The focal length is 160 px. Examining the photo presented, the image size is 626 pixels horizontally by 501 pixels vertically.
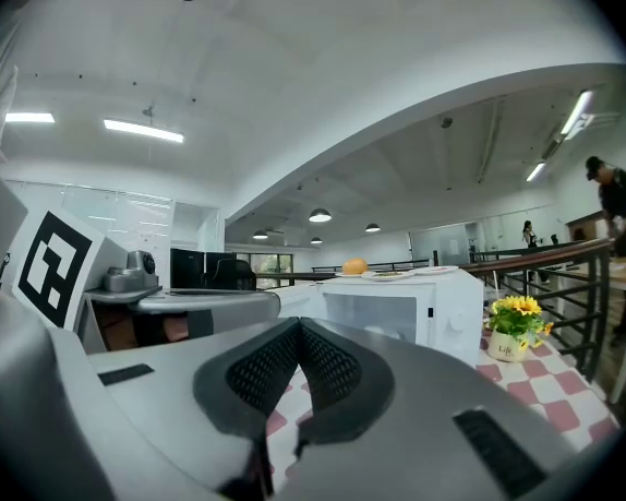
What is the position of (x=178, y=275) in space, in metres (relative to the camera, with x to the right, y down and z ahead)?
(-1.136, 0.230, 1.137)

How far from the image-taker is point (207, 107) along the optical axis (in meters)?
1.84

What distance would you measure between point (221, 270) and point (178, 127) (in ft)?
9.72

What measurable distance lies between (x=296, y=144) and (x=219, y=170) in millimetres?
2321

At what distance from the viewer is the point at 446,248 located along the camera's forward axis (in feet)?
14.54

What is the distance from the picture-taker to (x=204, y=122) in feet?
6.80

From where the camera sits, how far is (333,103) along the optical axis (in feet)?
4.47

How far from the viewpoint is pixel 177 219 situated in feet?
9.41

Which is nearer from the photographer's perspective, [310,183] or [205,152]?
[205,152]

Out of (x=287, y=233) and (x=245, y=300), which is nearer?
(x=245, y=300)

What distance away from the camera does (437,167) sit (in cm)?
305.0

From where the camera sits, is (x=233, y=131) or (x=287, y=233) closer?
(x=233, y=131)

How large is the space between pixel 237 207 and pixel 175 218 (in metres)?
1.50

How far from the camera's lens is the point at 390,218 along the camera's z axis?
5.04m

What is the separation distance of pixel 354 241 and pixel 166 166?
19.945ft

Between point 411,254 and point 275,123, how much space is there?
5400 millimetres

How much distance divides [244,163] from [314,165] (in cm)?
188.9

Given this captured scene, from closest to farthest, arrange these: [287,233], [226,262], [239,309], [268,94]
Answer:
[239,309] < [226,262] < [268,94] < [287,233]

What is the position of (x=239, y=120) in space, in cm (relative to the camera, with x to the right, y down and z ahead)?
(-129.5, -232.1, 226.3)

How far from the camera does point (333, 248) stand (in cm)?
671.3

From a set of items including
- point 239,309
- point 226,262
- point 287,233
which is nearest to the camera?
point 239,309

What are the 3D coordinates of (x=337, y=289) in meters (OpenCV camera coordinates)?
(0.074, 0.118, 0.487)

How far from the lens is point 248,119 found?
2.27m
